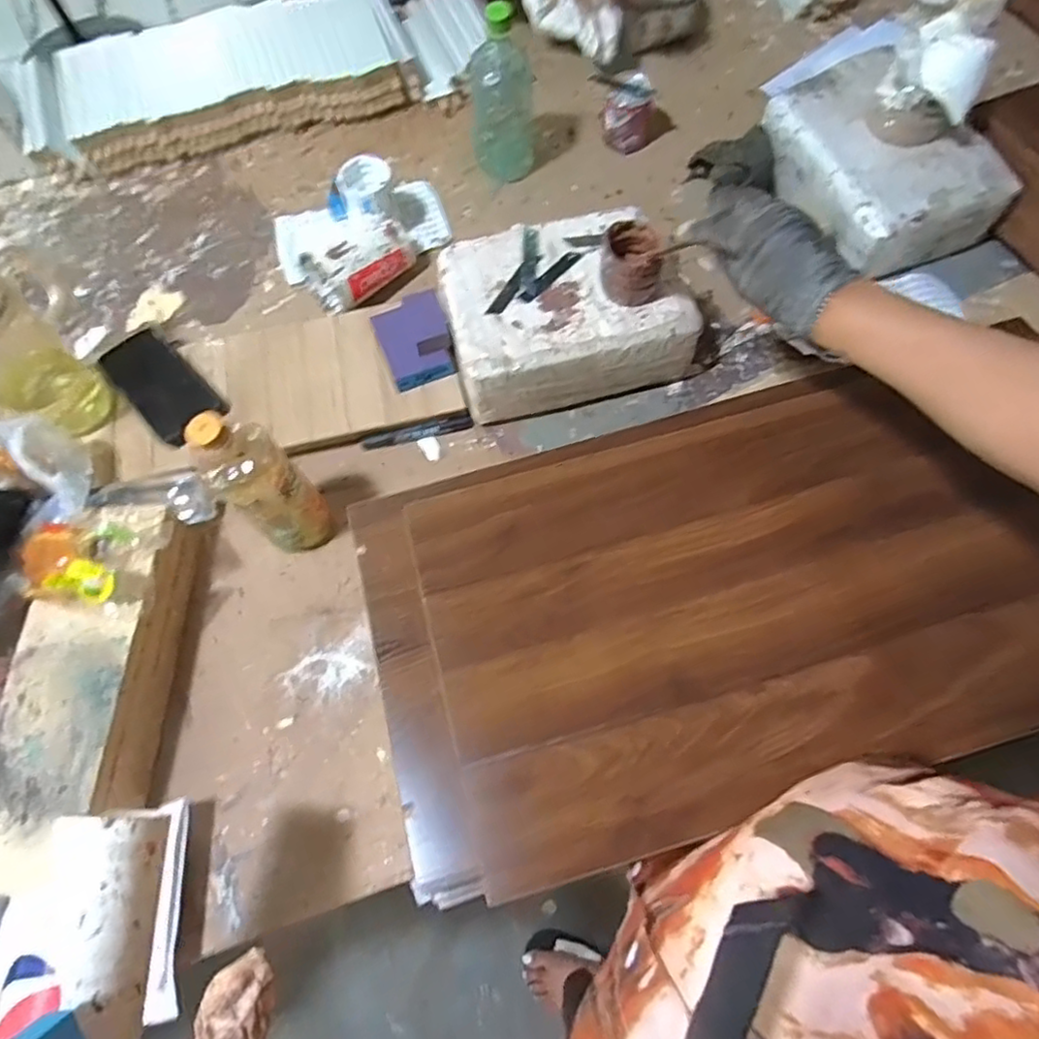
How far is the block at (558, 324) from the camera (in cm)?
71.6
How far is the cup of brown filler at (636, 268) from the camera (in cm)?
65.5
